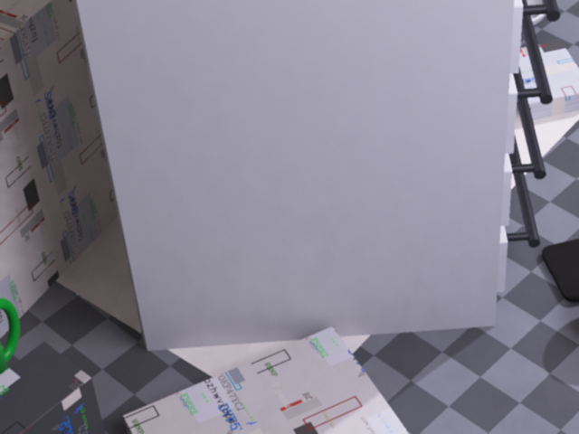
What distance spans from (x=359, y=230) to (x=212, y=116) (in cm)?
17.8

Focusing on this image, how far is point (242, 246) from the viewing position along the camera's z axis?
122.8cm

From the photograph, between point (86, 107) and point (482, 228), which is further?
point (86, 107)

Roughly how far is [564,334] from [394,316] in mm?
154

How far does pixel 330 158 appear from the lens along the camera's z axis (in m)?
1.16

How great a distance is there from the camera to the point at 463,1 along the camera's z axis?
3.468 ft

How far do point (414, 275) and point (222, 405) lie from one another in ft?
0.67

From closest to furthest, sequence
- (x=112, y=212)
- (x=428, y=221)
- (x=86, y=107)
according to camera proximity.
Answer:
(x=428, y=221), (x=86, y=107), (x=112, y=212)

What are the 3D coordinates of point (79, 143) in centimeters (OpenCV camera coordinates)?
(-19.6, -6.9, 134.3)

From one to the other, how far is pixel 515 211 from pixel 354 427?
320 mm

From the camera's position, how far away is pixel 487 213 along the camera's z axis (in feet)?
3.98

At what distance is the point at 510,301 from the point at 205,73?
1.335 feet

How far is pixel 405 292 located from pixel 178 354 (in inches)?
8.50

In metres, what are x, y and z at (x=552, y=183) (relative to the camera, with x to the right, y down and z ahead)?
(0.264, -0.033, 1.443)

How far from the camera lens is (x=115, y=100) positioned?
1.11m

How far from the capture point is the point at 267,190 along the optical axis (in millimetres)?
1183

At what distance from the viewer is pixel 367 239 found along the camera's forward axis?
4.031 feet

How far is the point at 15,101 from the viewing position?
1237 mm

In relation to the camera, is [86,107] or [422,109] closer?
[422,109]

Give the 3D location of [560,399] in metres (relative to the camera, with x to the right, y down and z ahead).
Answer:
(0.236, 0.159, 1.252)

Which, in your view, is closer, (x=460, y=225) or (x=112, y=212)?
(x=460, y=225)

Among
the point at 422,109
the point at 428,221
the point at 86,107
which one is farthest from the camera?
the point at 86,107

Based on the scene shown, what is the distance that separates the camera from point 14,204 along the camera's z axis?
128.7 cm
